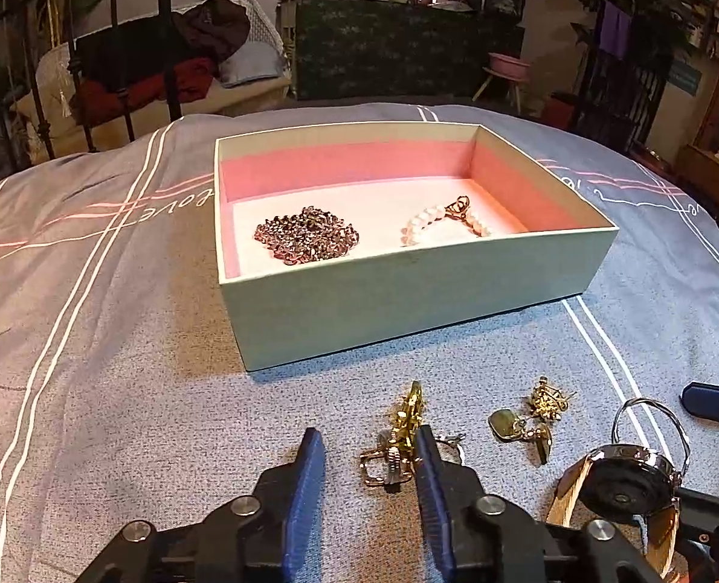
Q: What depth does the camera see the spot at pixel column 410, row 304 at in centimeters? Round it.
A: 15
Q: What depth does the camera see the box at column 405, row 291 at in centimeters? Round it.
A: 14
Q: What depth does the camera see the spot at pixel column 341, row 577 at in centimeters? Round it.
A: 9
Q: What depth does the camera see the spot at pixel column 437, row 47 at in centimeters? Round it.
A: 225
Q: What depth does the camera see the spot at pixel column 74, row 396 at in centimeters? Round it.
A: 13
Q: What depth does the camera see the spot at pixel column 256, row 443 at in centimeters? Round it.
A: 12
